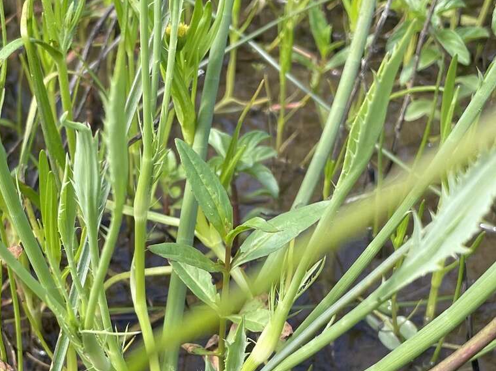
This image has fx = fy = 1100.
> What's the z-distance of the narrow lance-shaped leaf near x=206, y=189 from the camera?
Approximately 533 millimetres
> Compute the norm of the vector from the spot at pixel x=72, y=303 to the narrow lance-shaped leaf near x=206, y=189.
Approximately 87 millimetres
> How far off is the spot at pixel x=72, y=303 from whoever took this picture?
Approximately 546 millimetres
